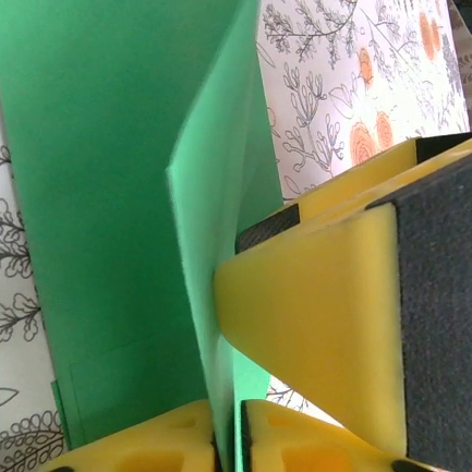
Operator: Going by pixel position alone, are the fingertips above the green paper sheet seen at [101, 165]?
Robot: no
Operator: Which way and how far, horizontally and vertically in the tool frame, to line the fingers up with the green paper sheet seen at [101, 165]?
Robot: left: 2.9 centimeters, up: 5.0 centimeters
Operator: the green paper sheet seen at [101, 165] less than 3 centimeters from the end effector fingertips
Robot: no
